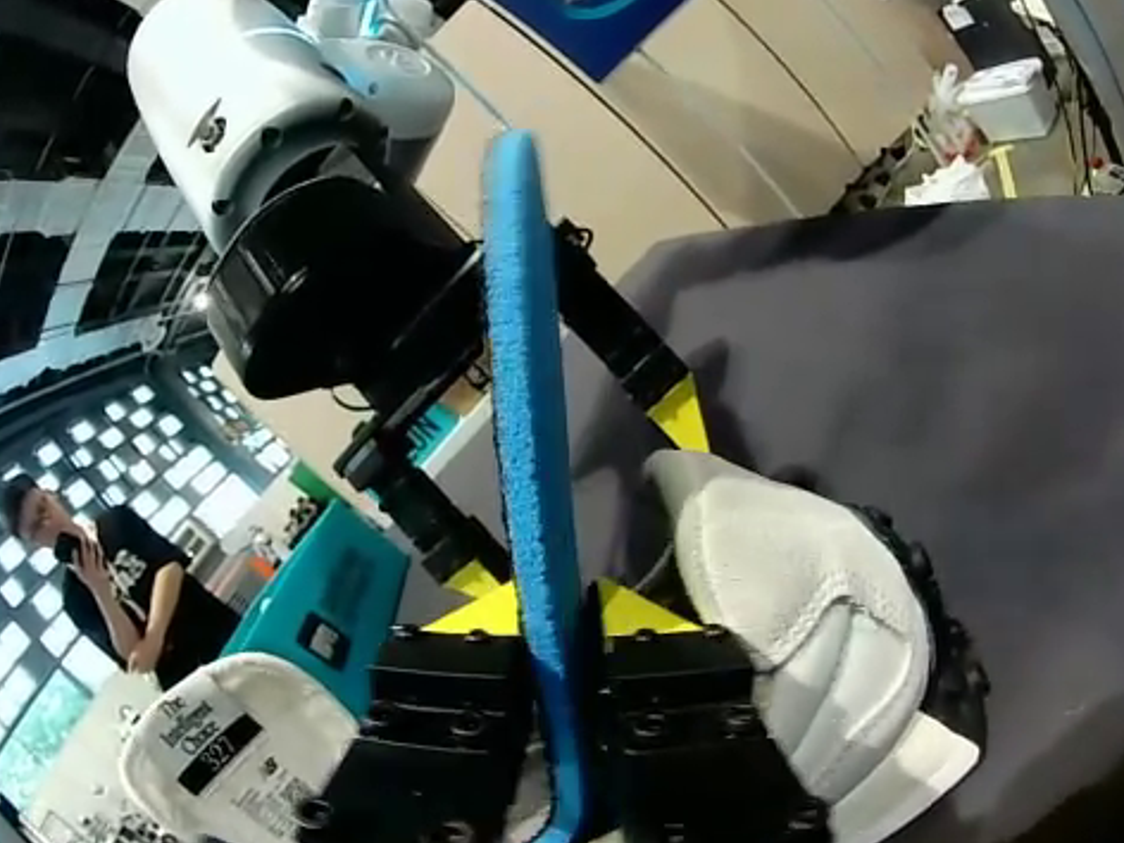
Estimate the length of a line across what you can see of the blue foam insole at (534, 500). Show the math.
True span: about 1.2 cm
Opposite edges: (502, 501), (569, 499)
Span in pixels = sqrt((569 - 502)^2 + (501 - 499)^2) = 67 px
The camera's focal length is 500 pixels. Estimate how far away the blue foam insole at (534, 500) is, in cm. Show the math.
Depth = focal length * true span / span in pixels = 500 * 1.2 / 67 = 9.0 cm
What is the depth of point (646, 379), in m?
0.165
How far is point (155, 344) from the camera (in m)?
5.592
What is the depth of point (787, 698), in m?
0.084
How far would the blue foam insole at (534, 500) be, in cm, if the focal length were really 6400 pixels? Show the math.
Depth = focal length * true span / span in pixels = 6400 * 1.2 / 67 = 114.6 cm
